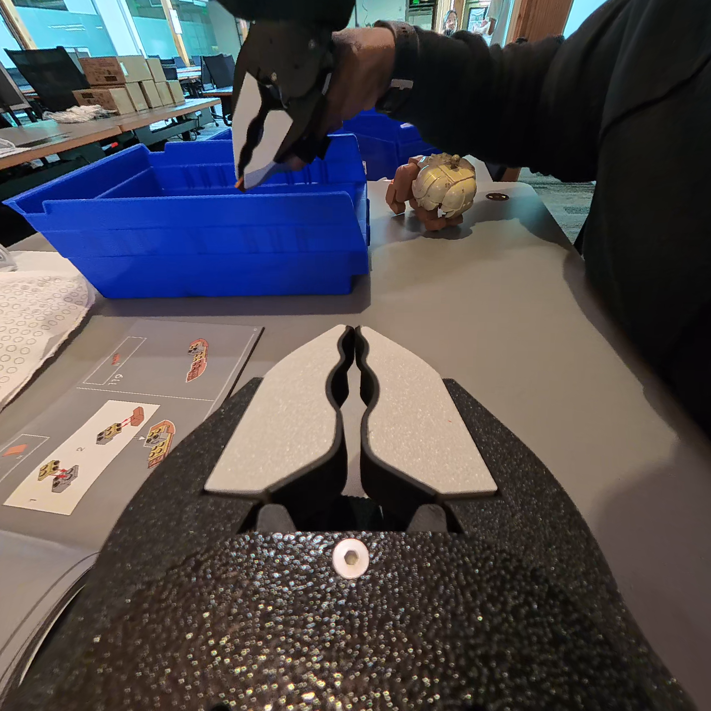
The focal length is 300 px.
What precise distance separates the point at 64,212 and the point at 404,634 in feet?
1.162

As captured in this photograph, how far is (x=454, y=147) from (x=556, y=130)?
0.108 meters

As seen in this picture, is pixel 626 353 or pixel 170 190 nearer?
pixel 626 353

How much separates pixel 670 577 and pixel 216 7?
768.1 centimetres

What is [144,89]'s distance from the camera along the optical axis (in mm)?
2100

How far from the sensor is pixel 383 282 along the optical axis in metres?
0.324

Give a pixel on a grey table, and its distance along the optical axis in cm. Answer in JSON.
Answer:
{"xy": [481, 307], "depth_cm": 28.6}

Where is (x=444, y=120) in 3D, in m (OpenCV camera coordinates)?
(0.102, -0.269, 0.341)

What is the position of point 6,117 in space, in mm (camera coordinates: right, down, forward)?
(-2363, -1609, 2018)

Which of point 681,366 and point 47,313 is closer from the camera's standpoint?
point 681,366

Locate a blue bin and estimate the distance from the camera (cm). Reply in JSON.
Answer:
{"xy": [215, 246], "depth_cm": 26.7}

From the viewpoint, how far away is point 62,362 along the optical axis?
25.6 centimetres

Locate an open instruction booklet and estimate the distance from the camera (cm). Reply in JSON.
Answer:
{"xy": [127, 404], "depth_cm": 21.8}

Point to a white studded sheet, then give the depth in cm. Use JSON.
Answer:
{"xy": [34, 307], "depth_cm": 27.4}

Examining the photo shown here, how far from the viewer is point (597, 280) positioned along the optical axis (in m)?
0.291

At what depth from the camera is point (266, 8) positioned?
0.652 feet

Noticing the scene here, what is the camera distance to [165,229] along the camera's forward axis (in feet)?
0.834

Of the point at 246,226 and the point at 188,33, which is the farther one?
the point at 188,33

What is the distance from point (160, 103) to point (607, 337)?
125.72 inches

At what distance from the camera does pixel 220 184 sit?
410 millimetres

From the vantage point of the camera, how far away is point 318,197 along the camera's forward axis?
22.9 centimetres
